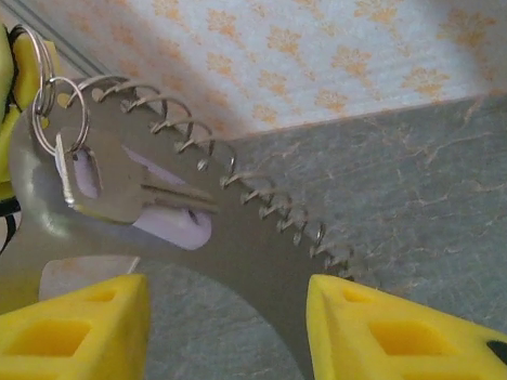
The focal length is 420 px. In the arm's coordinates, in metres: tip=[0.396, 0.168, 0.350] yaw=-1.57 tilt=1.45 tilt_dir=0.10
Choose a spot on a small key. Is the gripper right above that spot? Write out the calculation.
Small key: at (153, 194)
Going straight down, the gripper lands: below the picture
Offset right in the picture ≈ -0.007 m
Offset up in the picture ≈ 0.021 m
Picture right, in the arm's axes = (cos(yaw), sin(yaw)) = (cos(-1.57), sin(-1.57)) = (0.001, -1.000)
Picture up, in the arm's axes = (-sin(yaw), cos(yaw)) = (1.000, 0.001)
Move = offset right × picture right + offset up × picture up = -0.007 × (0.001, -1.000) + 0.021 × (1.000, 0.001) = (0.021, 0.007) m
Goal = tip + move = (0.396, 0.168) + (0.021, 0.007) = (0.417, 0.175) m
Distance to move = √(0.021² + 0.007²) = 0.022 m
Lined up (within 0.02 m)? 0.022 ≥ 0.02, so no
